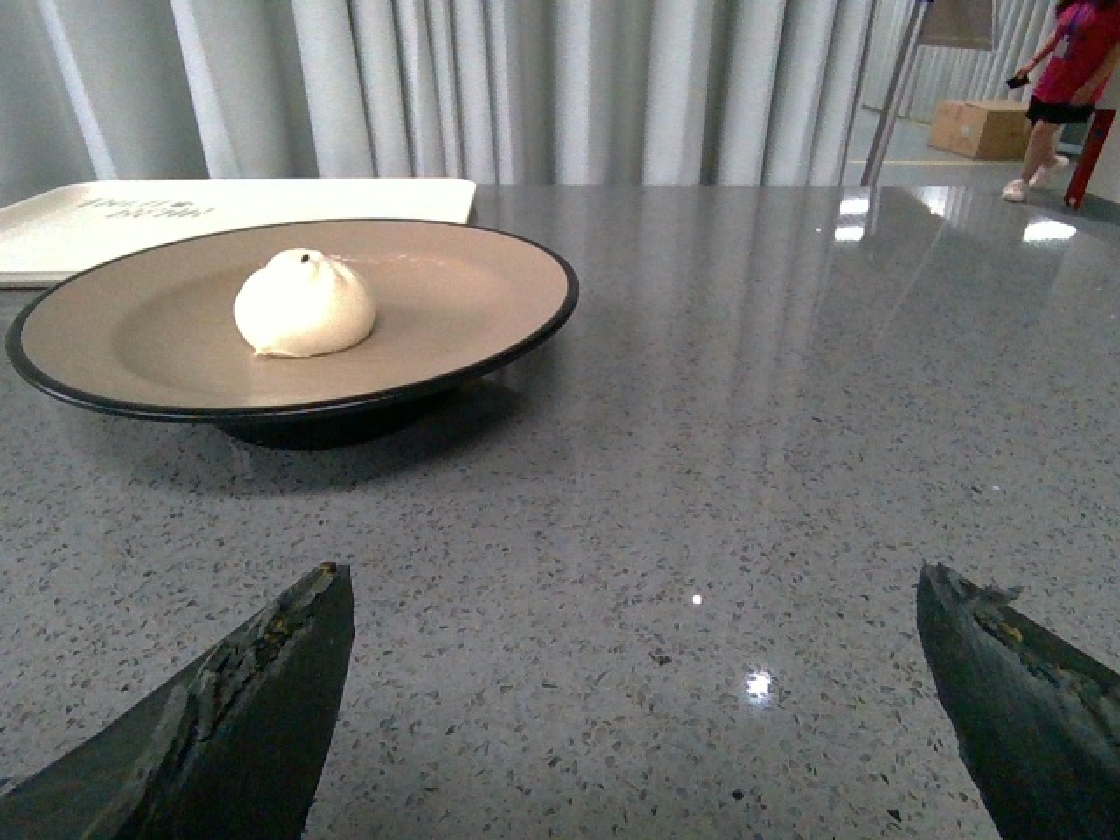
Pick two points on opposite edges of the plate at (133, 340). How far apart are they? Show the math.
Actual span ~ 20.9 cm
Edges: (29, 381), (573, 272)
Apparent span = sqrt((573 - 29)**2 + (381 - 272)**2) = 555 px
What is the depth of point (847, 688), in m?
0.177
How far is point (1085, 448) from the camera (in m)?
0.278
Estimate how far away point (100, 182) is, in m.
0.684
